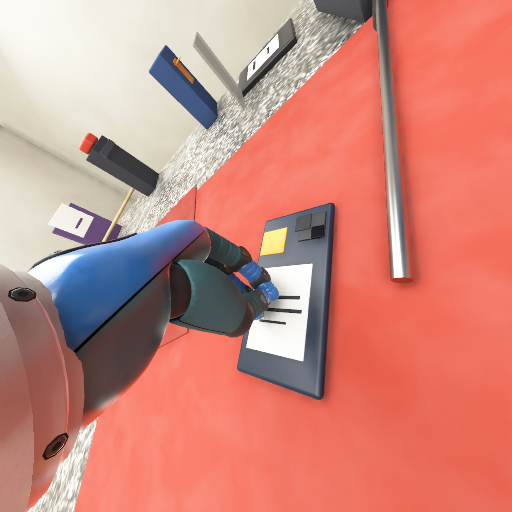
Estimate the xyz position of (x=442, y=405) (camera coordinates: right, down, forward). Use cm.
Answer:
(9.1, 7.3, 10.3)

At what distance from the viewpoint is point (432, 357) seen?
11.2 centimetres

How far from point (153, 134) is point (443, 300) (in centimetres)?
188.5

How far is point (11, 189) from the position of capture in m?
1.24

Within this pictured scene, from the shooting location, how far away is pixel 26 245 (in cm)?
116.9

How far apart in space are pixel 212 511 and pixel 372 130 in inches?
13.48

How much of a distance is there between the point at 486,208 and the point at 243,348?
0.633 feet

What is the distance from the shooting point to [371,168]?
0.603 ft

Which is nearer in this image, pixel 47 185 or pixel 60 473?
pixel 60 473

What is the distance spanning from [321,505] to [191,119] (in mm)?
1832

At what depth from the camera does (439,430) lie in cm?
10.1

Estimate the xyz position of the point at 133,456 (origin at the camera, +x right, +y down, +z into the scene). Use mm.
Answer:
(-138, 226, 238)

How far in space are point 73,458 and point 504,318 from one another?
1.936 ft

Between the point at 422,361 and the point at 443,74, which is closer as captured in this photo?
the point at 422,361

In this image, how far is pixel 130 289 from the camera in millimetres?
61

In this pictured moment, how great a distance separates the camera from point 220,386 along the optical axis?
0.20 metres

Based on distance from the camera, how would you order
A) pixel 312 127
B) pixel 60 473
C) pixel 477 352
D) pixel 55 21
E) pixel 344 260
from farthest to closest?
pixel 55 21
pixel 60 473
pixel 312 127
pixel 344 260
pixel 477 352

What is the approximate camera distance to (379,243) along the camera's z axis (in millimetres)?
154

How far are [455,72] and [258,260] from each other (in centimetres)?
22.4

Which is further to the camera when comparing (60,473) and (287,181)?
(60,473)

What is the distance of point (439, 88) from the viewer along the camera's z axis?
0.564 ft

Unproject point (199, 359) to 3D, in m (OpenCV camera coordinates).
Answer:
(-0.062, 0.113, 0.230)

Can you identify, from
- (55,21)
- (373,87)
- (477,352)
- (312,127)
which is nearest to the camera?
(477,352)
